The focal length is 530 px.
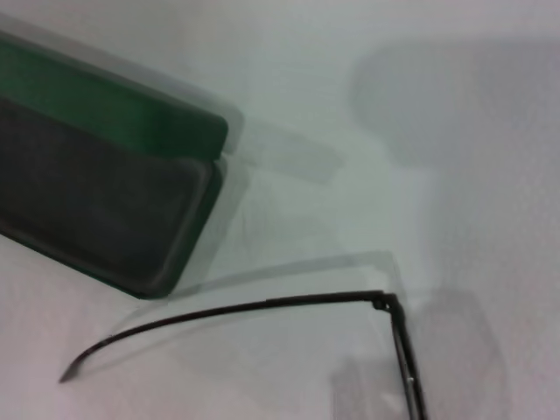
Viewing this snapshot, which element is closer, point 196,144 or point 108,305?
point 196,144

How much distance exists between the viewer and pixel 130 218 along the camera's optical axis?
0.22 meters

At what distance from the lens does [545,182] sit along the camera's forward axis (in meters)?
0.20

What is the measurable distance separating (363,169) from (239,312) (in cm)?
7.7

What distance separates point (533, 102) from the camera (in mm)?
199

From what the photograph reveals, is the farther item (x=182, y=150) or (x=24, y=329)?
(x=24, y=329)

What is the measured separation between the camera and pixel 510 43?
20.0 centimetres

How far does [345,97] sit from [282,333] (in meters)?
0.10

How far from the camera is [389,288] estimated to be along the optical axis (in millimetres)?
205

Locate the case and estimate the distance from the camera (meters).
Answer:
(114,188), 0.221 meters

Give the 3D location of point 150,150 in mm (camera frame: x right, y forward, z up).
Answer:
(-39, 152, 18)

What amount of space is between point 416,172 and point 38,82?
134 mm

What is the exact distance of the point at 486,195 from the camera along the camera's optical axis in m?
0.20

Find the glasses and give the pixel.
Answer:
(262, 306)

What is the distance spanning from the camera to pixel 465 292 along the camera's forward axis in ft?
0.66

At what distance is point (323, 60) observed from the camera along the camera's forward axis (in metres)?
0.21

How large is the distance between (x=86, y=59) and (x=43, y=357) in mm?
131

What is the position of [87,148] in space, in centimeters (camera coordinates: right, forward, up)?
(-8.4, 22.4, 2.7)
